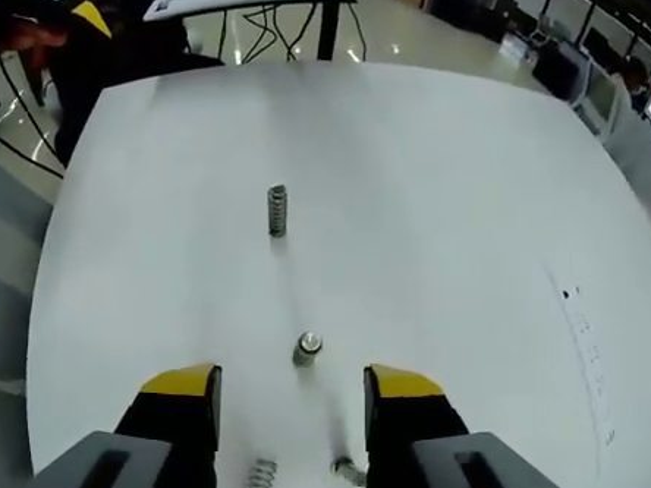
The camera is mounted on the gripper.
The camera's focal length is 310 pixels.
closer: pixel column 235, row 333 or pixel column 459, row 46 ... pixel column 235, row 333
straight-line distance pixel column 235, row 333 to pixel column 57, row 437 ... 7.5 inches
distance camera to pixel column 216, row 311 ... 9.2 inches
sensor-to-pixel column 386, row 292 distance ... 10.5 inches
